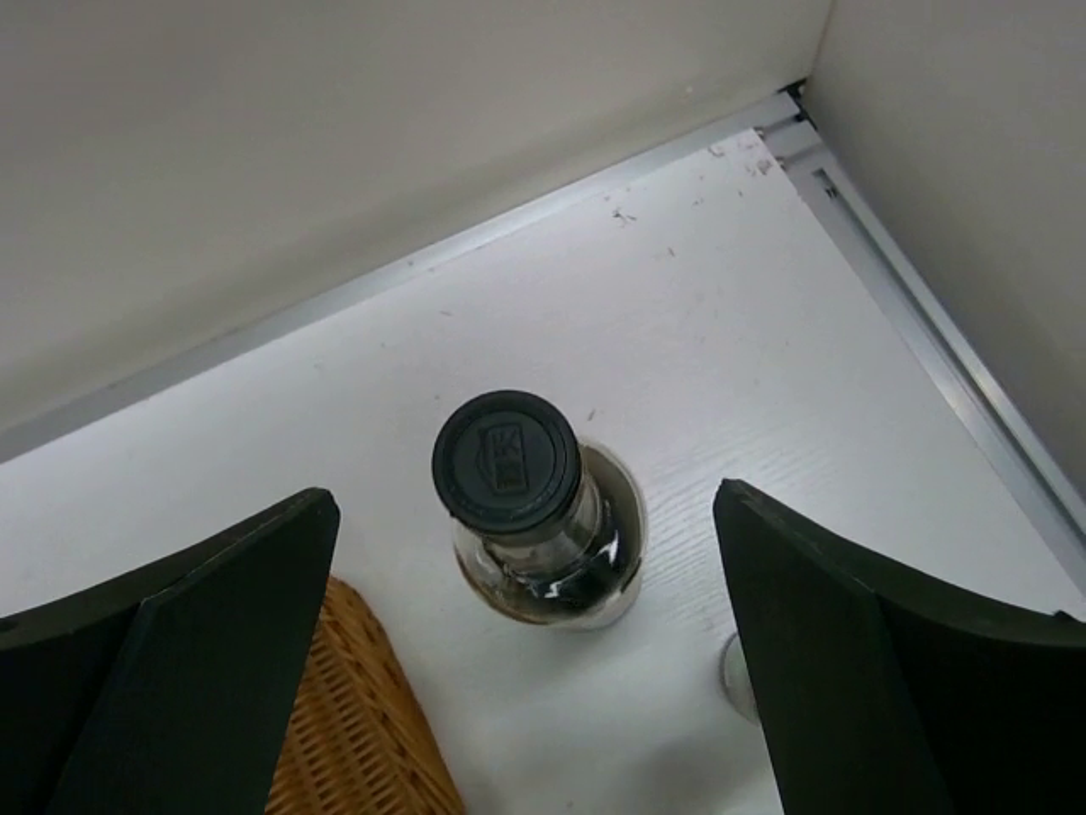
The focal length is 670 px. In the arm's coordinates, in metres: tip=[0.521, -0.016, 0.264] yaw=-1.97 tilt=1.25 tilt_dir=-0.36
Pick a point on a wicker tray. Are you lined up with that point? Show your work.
Wicker tray: at (370, 773)
Spot straight below the gripper: (523, 500)
Offset right in the picture ≈ -0.118 m
Offset up in the picture ≈ -0.081 m
Picture right, in the arm's axes = (cos(yaw), sin(yaw)) = (cos(-1.97), sin(-1.97)) = (-0.389, -0.921)
Picture up, in the arm's axes = (-sin(yaw), cos(yaw)) = (0.921, -0.389)
Move = offset right × picture right + offset up × picture up = -0.118 × (-0.389, -0.921) + (-0.081) × (0.921, -0.389) = (-0.029, 0.140) m
Target = tip + move = (0.521, -0.016) + (-0.029, 0.140) = (0.492, 0.124) m
Distance to move = √((-0.029)² + 0.140²) = 0.143 m
Lined up (within 0.02 m)? 0.143 ≥ 0.02, so no
